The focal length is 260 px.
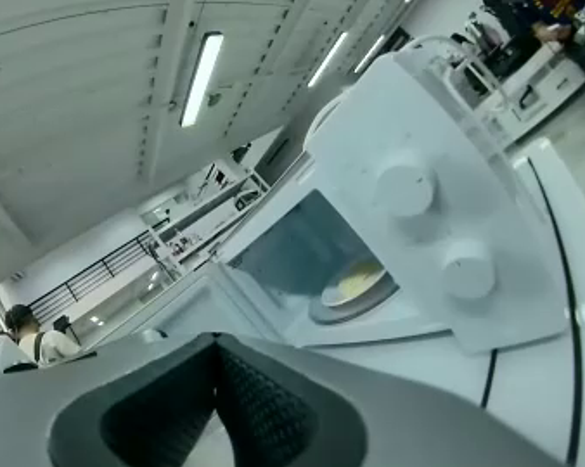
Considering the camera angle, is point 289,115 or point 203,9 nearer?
point 203,9

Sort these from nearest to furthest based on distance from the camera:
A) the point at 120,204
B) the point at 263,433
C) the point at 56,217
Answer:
1. the point at 263,433
2. the point at 56,217
3. the point at 120,204

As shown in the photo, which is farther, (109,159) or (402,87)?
(109,159)

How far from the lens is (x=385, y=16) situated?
13.076 ft

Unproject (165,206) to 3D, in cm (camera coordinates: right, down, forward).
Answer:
(-197.7, -41.0, 375.0)

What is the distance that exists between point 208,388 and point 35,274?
18.561ft

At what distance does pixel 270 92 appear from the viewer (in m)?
4.112

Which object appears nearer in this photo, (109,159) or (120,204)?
(109,159)

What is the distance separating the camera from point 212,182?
376.9cm

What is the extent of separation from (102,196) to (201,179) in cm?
154.6

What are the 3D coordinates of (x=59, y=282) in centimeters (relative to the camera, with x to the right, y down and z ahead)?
(-401.2, 100.8, 341.6)

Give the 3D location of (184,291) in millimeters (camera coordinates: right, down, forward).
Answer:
(-178, 102, 413)

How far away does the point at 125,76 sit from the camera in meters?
1.724

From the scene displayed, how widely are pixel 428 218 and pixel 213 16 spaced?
108.81 inches

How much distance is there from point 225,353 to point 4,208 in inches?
120.06

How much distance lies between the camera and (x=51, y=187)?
1.950 meters

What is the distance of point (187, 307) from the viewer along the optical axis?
0.416 meters

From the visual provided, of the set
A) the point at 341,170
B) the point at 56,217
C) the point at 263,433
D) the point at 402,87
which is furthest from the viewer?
the point at 56,217

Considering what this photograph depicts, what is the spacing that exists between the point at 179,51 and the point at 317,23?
2.415 m

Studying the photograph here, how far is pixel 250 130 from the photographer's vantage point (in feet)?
14.810

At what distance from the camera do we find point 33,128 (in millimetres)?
1306

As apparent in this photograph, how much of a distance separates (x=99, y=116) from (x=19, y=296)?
435.1cm

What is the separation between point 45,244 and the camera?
8.036ft
